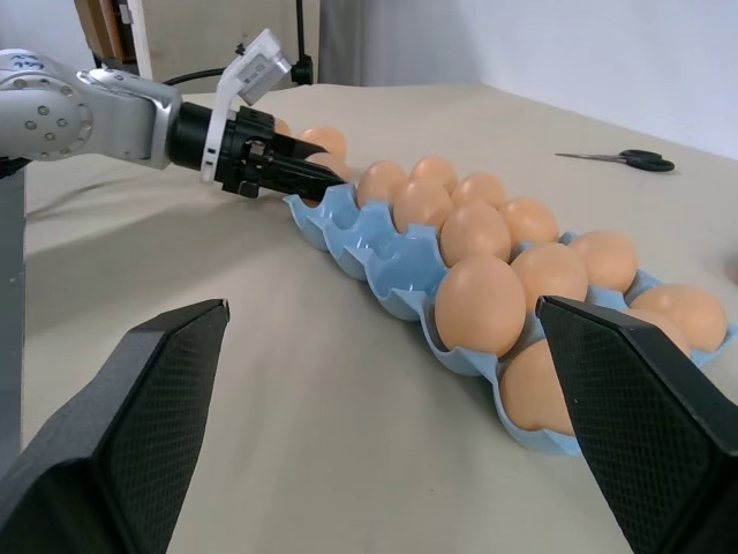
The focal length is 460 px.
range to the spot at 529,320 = 21.9 cm
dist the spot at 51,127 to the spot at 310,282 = 19.0 cm
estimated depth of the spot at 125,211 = 36.5 cm
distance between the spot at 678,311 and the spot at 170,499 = 24.8 cm
